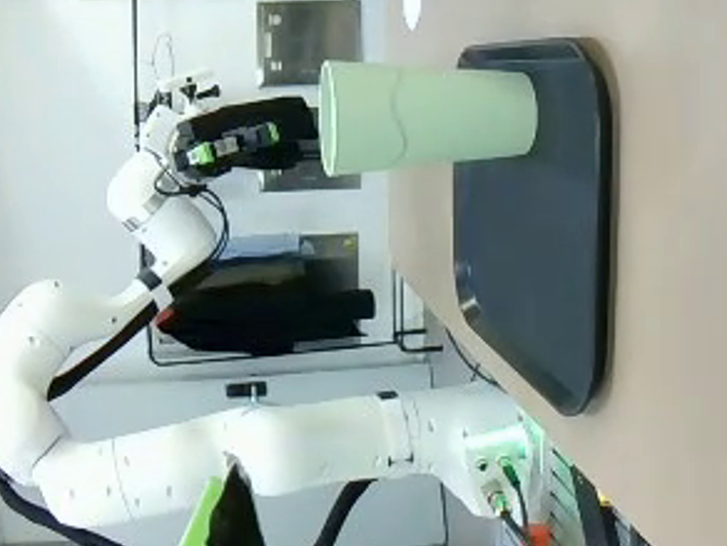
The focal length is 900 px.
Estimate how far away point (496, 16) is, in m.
0.772
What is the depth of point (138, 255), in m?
4.286
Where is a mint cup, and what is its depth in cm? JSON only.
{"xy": [389, 115], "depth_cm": 64.0}
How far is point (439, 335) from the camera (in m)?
4.703
